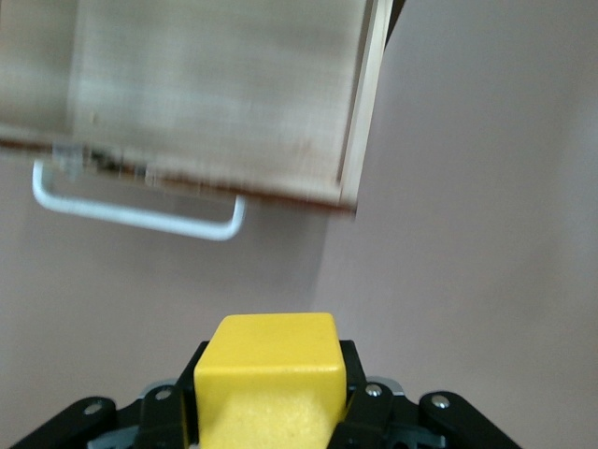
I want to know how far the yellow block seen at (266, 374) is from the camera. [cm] Its depth is about 11.6 cm.
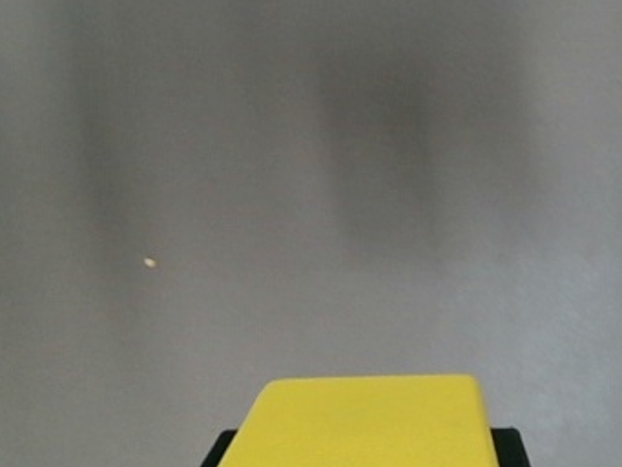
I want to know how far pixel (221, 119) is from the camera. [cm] Its depth is about 40.1 cm.
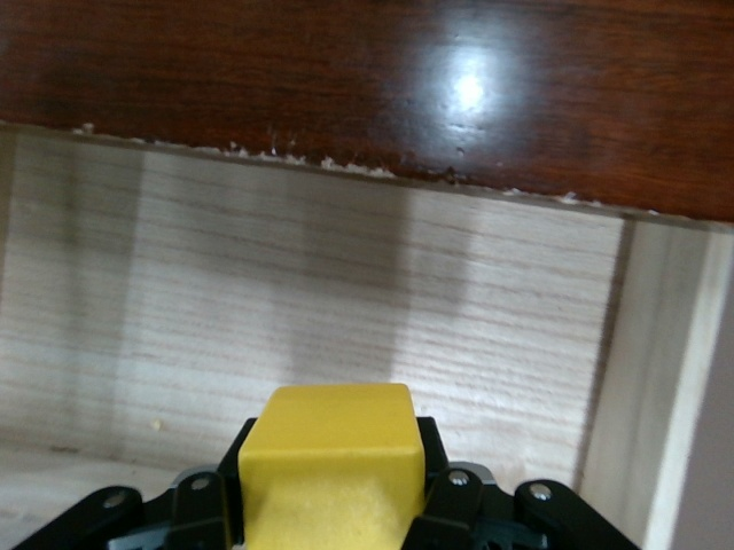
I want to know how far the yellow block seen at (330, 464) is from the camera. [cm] Its depth is about 11.6 cm.
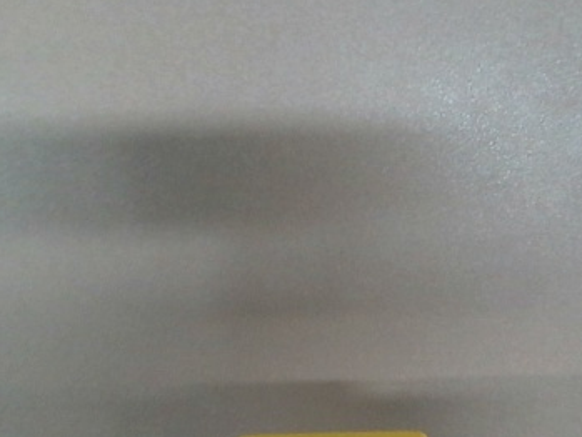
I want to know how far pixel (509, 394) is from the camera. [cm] Its depth is about 19.3 cm.
